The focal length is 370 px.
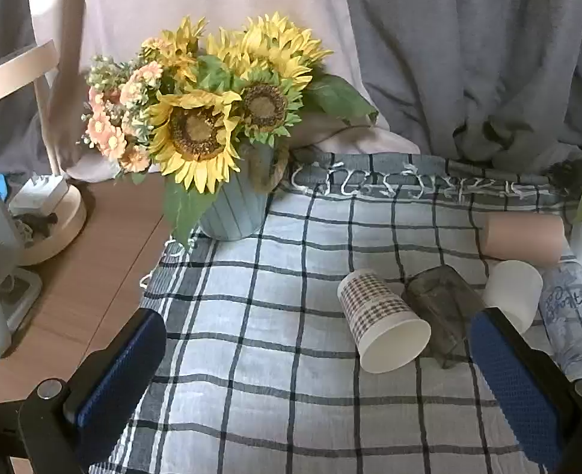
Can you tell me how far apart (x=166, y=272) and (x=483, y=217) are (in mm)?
455

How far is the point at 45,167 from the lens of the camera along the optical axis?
596 millimetres

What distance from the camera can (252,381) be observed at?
339 millimetres

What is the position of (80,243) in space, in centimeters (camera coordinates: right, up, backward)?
(-32.2, -1.5, -49.7)

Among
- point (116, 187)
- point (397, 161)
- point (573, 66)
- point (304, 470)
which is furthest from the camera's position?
point (116, 187)

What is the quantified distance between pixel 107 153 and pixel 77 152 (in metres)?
0.411

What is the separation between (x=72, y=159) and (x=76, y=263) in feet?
0.844

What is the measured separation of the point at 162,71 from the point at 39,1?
1.248 ft

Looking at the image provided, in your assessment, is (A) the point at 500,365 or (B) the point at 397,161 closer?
(A) the point at 500,365

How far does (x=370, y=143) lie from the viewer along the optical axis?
0.574m

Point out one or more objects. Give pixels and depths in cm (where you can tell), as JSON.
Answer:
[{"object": "plaid paper cup", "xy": [379, 317], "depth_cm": 31.7}, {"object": "pink cup", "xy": [522, 235], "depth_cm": 39.8}, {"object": "smoky clear cup", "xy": [443, 309]}, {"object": "clear plastic cup", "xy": [574, 315]}, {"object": "white cup", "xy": [514, 287], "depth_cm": 33.3}]

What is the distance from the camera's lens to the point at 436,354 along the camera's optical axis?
0.348 m

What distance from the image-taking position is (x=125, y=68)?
0.307m

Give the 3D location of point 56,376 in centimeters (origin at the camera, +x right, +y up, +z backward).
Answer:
(-26.7, -16.2, -33.5)

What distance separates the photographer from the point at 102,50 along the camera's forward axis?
450mm

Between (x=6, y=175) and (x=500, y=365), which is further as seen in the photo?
(x=6, y=175)

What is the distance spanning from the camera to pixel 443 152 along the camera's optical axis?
536 millimetres

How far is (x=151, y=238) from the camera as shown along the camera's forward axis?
0.503 meters
